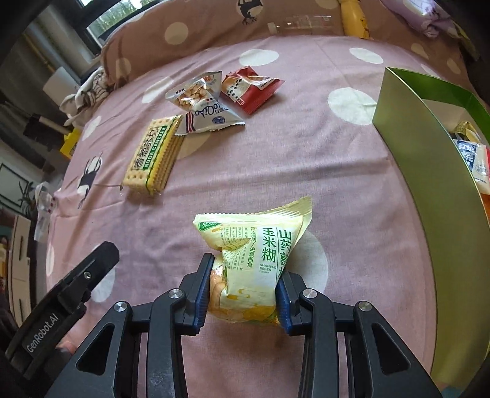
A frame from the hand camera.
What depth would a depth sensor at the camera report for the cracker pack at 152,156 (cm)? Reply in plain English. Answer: The camera is 18.3 cm from the cracker pack at 152,156.
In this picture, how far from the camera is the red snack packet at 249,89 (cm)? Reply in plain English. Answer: Looks like 18.4 cm.
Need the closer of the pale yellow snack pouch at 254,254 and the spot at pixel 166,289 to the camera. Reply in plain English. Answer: The pale yellow snack pouch at 254,254 is nearer.
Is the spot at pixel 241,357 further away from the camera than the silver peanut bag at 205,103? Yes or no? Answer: No.
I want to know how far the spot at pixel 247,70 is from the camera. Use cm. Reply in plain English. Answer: Roughly 19.4 cm.
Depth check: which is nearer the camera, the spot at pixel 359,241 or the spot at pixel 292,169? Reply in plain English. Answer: The spot at pixel 359,241 is closer.
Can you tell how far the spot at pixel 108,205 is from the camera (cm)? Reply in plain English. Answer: 19.7 cm.
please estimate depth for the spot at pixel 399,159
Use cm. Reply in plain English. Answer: Estimated at 12.4 cm.
